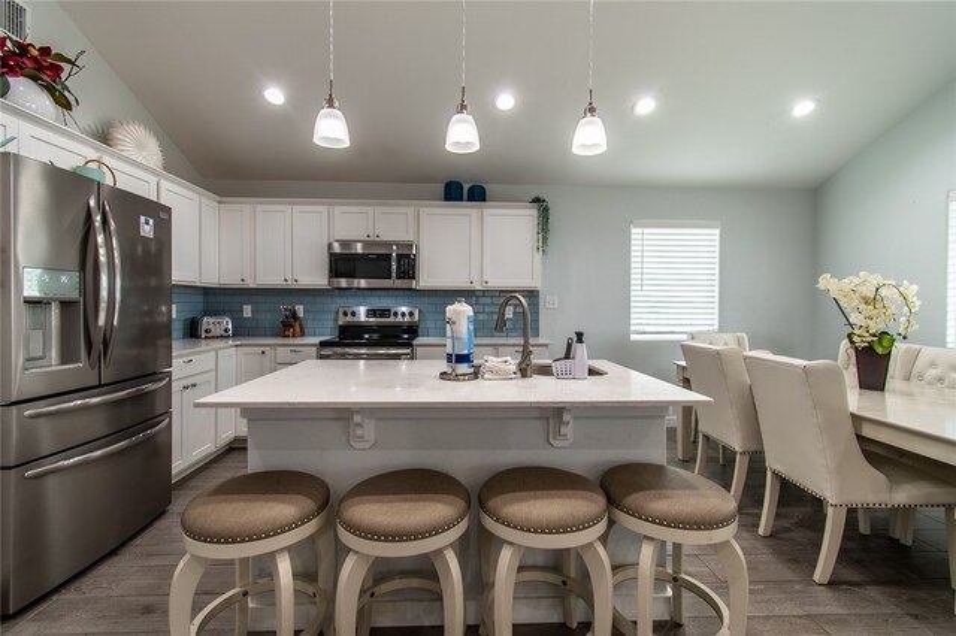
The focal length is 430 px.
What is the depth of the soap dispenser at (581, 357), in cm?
172.6
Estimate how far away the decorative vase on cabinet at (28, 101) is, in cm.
208.6
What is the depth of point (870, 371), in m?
2.305
